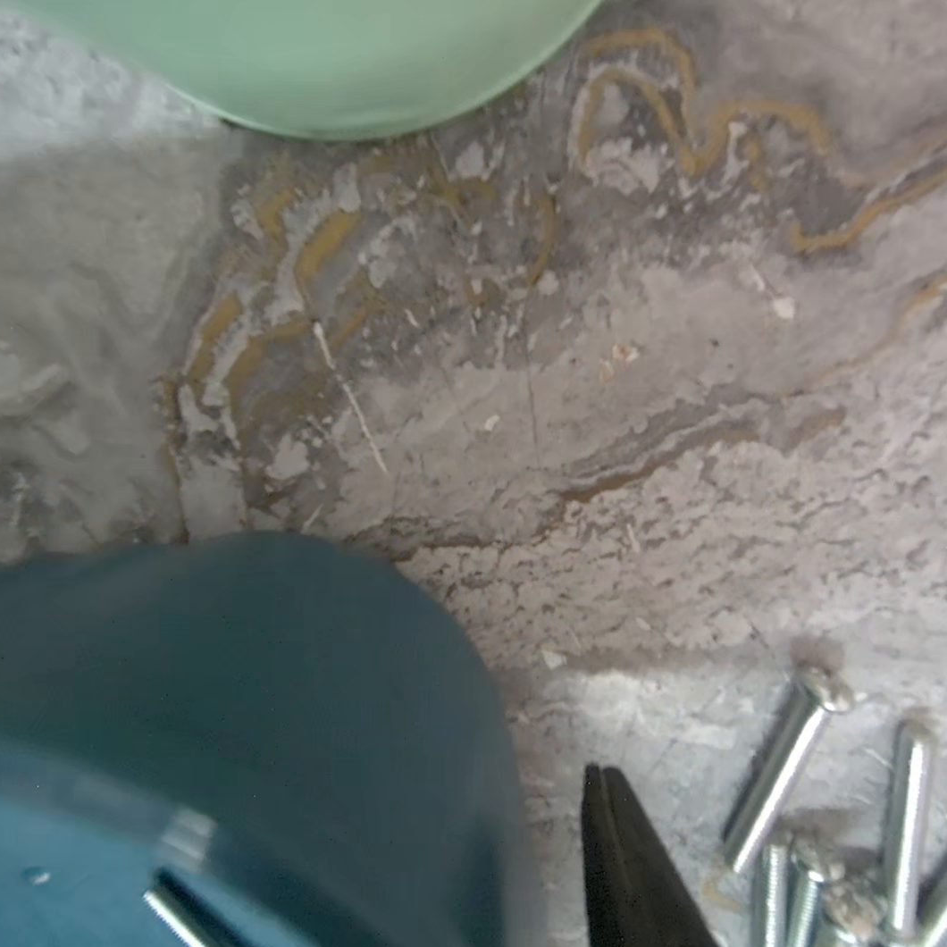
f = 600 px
1. How do I reposition the tool tip sideways and up or down so it's aimed at the thin silver-grey metal screw at 820,697? Answer in a sentence.
Move 53 mm to the right and 2 mm up to align with the thin silver-grey metal screw at 820,697.
2. what's the forward distance to the thin silver-grey metal screw at 820,697 from the fingertips along the approach axis
Tell me briefly.
18 mm.
